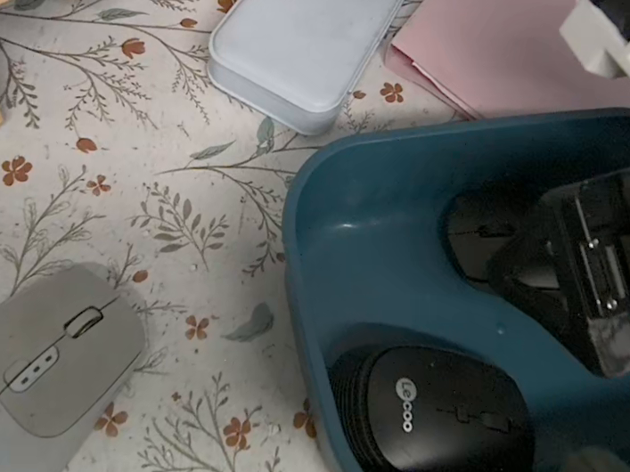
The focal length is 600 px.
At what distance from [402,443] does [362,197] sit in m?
0.12

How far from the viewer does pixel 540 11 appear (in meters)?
0.43

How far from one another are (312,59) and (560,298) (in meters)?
0.18

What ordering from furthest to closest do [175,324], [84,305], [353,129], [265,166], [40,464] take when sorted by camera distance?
1. [353,129]
2. [265,166]
3. [175,324]
4. [84,305]
5. [40,464]

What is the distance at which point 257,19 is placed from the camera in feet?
1.17

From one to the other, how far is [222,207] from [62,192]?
87 millimetres

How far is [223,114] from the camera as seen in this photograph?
1.173 ft

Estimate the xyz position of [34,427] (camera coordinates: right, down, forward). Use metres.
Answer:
(-0.111, 0.069, 0.238)

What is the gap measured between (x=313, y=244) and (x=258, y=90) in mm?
91

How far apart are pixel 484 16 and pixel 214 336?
27.8 centimetres

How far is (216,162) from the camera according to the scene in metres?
0.34

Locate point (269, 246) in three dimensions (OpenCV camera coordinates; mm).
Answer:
(-26, 4, 329)

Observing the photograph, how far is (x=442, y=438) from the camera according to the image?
275mm

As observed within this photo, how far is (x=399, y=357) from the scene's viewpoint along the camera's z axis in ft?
0.93

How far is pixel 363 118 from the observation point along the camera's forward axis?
37.9cm

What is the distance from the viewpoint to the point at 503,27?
16.43 inches

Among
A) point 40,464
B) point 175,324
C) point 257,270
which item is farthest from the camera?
point 257,270

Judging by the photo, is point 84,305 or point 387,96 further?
point 387,96

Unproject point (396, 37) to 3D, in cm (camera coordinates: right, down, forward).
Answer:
(5.3, -12.3, 38.7)

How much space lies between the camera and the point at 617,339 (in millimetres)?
244

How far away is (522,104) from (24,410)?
0.33 meters

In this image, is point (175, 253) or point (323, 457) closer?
point (323, 457)

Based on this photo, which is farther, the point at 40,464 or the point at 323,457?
the point at 323,457
